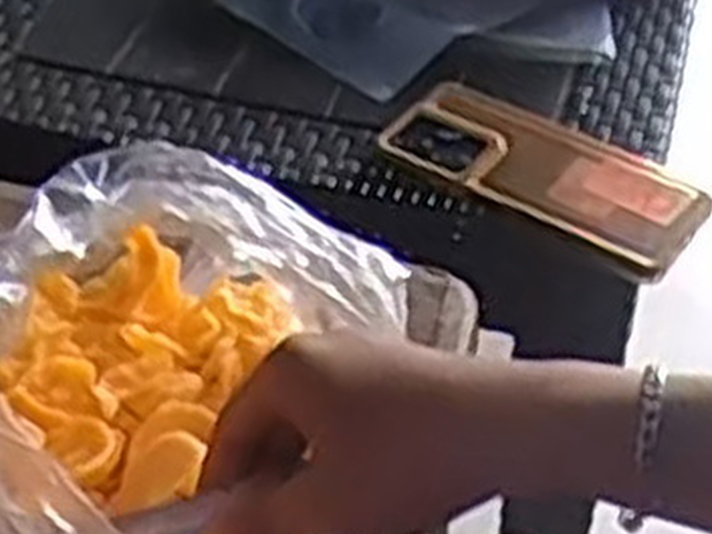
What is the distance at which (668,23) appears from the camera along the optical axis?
93.1 cm

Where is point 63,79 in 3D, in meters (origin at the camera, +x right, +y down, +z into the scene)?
(-0.164, -0.105, 0.844)

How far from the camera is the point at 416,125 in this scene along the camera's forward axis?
809 millimetres

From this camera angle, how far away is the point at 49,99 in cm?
82.1

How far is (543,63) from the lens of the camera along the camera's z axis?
86.6 cm

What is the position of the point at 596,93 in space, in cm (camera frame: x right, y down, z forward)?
(14.0, -10.1, 86.5)

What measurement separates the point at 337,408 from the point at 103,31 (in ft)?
1.58

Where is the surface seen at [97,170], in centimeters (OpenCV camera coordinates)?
(-10.5, -4.0, 61.3)

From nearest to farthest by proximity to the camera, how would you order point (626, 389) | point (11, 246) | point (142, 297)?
point (626, 389), point (11, 246), point (142, 297)

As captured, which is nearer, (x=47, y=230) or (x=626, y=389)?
(x=626, y=389)

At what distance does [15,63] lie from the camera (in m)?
0.85

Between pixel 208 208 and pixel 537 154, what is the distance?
9.68 inches

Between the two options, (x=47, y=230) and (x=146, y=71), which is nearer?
(x=47, y=230)

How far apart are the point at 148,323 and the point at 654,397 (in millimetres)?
287

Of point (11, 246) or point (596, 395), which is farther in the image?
point (11, 246)

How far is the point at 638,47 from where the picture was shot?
2.970 ft

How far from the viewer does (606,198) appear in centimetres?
77.1

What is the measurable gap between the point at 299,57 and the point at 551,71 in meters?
0.15

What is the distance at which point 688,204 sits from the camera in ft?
2.54

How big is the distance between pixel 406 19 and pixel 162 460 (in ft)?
1.26

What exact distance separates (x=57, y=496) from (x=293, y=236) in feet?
0.55

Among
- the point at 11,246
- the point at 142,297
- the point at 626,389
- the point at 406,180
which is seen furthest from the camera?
the point at 406,180

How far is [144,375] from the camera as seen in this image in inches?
24.72
